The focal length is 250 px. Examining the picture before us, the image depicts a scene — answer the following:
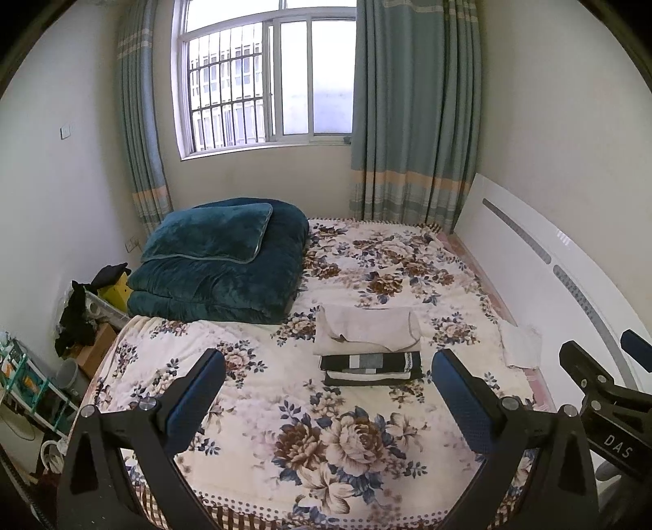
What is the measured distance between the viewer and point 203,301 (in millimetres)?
914

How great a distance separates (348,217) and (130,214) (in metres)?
1.86

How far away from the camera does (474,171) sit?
137.6 centimetres

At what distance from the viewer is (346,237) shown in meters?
1.39

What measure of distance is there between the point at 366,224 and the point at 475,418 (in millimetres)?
1524

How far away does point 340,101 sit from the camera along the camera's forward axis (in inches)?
55.80

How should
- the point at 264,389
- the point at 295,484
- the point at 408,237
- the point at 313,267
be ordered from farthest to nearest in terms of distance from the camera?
the point at 408,237 → the point at 313,267 → the point at 264,389 → the point at 295,484

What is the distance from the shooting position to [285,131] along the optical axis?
157.3 cm

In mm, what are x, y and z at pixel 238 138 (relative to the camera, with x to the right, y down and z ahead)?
(-706, -1095, 1669)

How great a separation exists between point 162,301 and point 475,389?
44.80 inches

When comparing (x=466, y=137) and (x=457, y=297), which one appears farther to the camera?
(x=466, y=137)

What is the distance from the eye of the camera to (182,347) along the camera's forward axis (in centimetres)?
80.2

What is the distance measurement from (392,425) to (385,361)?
0.20 meters

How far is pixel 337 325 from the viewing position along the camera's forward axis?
0.69 metres

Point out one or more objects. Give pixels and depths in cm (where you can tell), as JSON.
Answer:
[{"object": "pillow", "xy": [209, 233], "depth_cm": 103.7}, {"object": "beige garment", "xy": [366, 330], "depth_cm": 68.6}, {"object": "rack", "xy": [42, 395]}, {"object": "floral bed", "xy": [252, 411], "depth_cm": 63.3}, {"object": "small white cloth", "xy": [519, 342], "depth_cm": 76.8}, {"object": "white headboard", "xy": [561, 285]}]

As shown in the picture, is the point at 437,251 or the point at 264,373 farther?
the point at 437,251

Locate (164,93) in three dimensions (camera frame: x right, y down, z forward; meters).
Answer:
(-1.233, -1.386, 1.198)

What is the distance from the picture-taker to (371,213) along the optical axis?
66.17 inches
